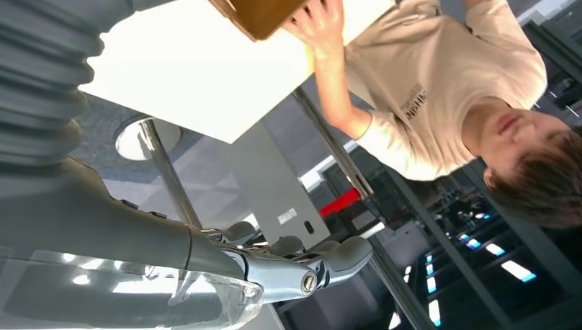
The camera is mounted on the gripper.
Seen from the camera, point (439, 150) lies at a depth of 77.0 cm.
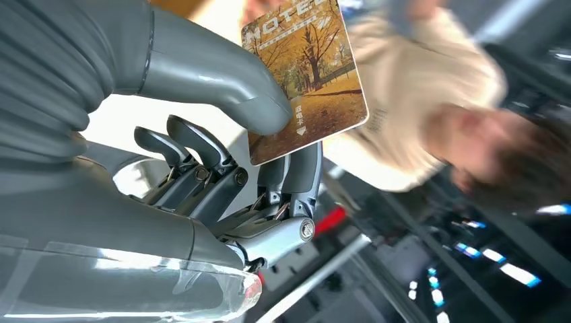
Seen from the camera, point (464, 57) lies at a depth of 72.6 cm.
